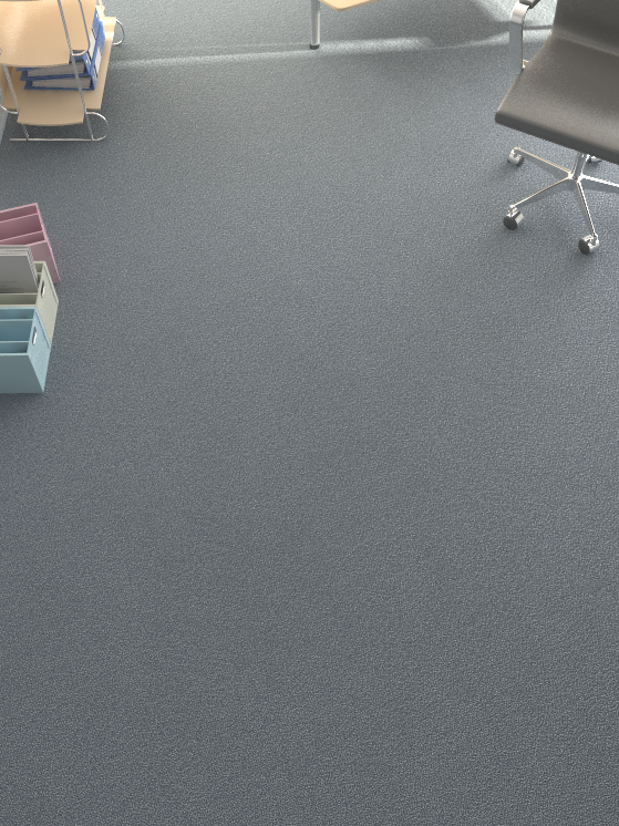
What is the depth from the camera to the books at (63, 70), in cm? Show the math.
Edges: (28, 87), (104, 30)
Actual size across the line of sight ≈ 35.5 cm
Size in pixels = √((104 − 28)² + (87 − 30)²) = 95 px
Focal length ≈ 980 px
Depth = focal length × actual size ÷ size in pixels = 980 × 35.5 ÷ 95 = 366.2 cm
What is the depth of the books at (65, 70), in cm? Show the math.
Edges: (25, 87), (105, 34)
Actual size across the line of sight ≈ 36.0 cm
Size in pixels = √((105 − 25)² + (87 − 34)²) = 96 px
Depth = focal length × actual size ÷ size in pixels = 980 × 36.0 ÷ 96 = 367.5 cm
